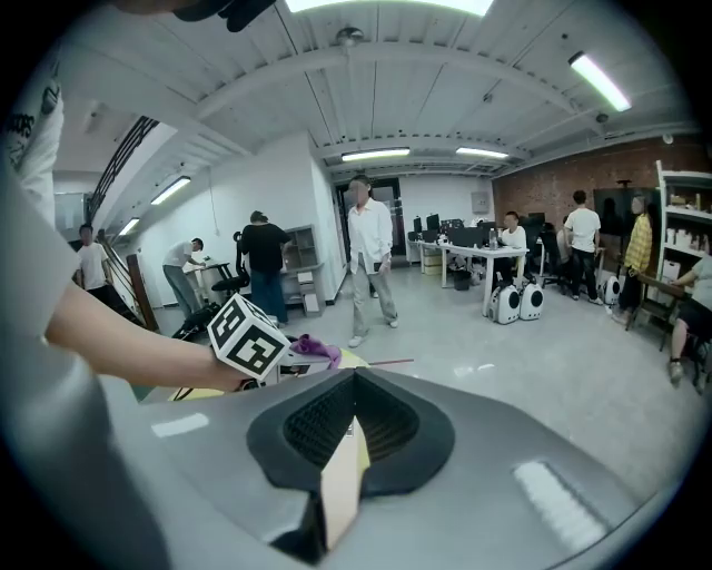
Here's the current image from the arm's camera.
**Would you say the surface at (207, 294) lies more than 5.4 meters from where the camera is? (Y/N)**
N

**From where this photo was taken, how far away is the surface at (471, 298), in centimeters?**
approx. 219.1 centimeters

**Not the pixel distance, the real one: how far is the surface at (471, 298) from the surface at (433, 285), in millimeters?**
approx. 837 millimeters

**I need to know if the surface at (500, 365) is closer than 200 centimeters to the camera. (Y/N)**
Y

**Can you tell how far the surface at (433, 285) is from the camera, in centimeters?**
approx. 296.2 centimeters

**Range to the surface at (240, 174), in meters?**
approx. 2.111 meters

